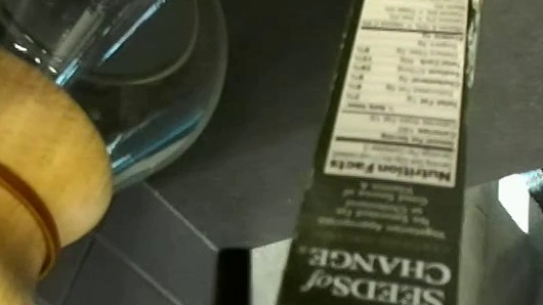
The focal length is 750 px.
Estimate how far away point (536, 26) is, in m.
0.285
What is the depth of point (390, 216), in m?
0.157
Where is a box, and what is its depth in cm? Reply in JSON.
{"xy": [369, 281], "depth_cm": 14.6}
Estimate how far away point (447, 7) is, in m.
0.208
